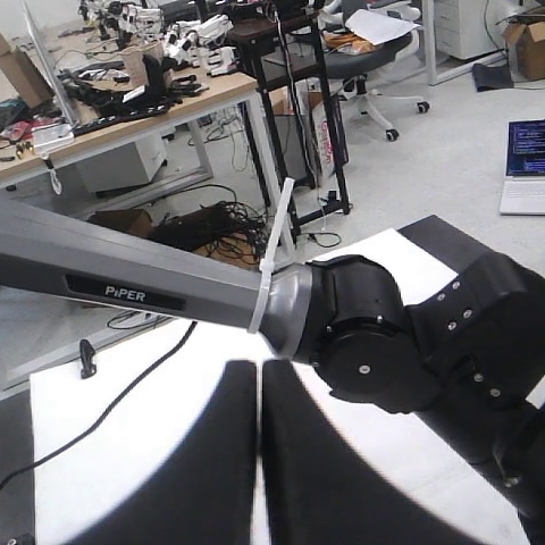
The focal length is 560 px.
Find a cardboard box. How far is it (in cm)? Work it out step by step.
Location: (543, 42)
Endpoints: (539, 21), (541, 79)
Span in pixels = √((541 − 539)² + (79 − 21)²) = 58 px
Real span ≈ 29.8 cm
Depth = focal length × real span ÷ span in pixels = 560 × 29.8 ÷ 58 = 287.7 cm
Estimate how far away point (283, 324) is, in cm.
33.8
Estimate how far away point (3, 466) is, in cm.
67.1
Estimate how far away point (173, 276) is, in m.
0.33
